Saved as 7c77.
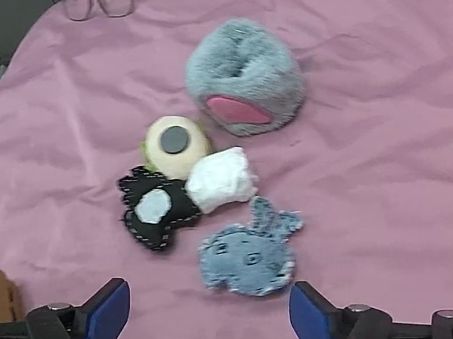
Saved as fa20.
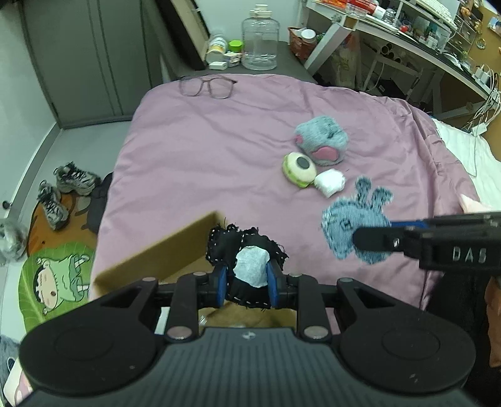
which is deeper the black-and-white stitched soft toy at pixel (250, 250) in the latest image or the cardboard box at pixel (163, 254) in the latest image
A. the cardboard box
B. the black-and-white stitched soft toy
A. the cardboard box
